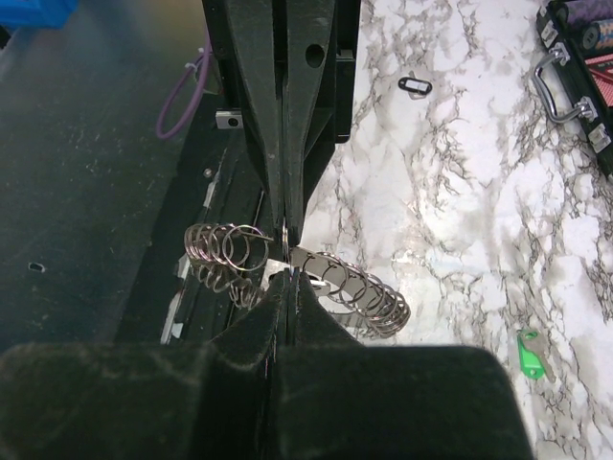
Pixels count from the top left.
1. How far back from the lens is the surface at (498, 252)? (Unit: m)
0.435 m
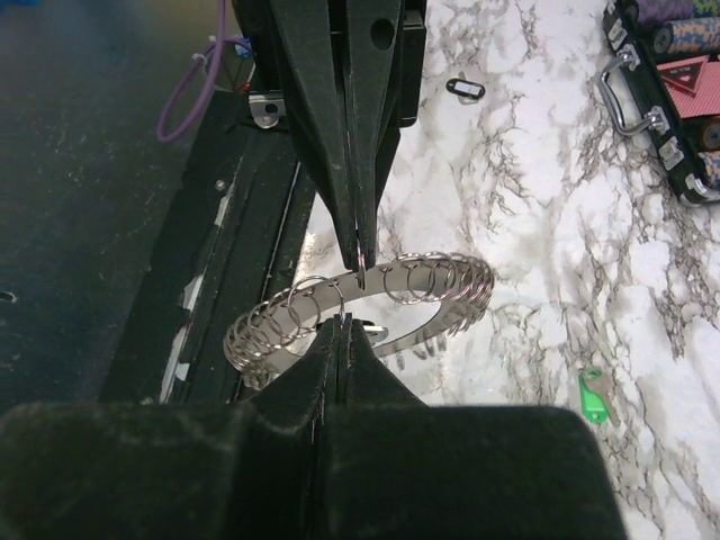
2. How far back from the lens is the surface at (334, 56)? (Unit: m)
0.154 m
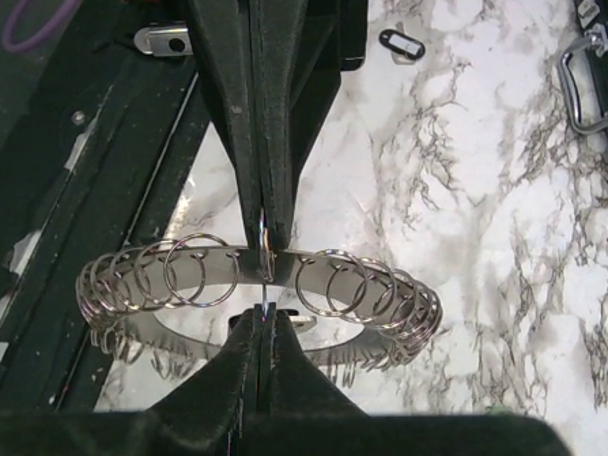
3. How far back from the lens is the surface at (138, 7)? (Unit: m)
0.515 m
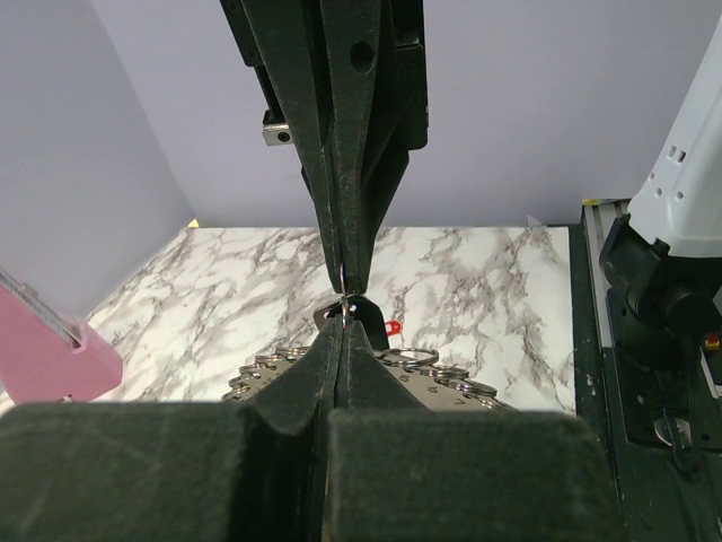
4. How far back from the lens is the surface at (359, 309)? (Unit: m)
0.174 m
